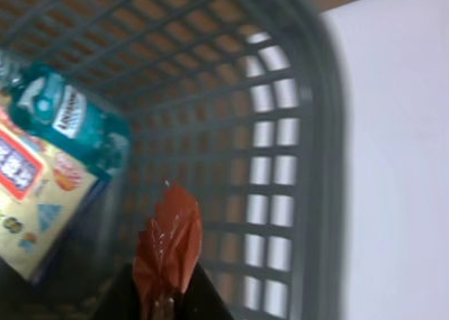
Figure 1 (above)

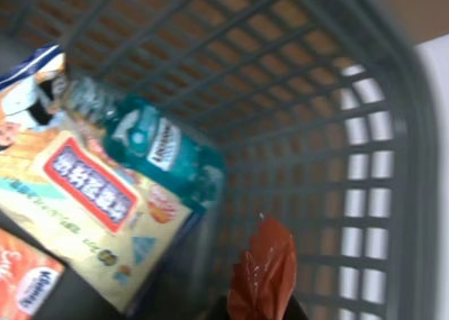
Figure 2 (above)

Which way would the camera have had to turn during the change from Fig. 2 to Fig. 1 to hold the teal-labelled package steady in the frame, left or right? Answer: left
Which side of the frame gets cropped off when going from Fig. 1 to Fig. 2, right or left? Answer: right
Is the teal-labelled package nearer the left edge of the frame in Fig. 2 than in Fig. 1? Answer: no
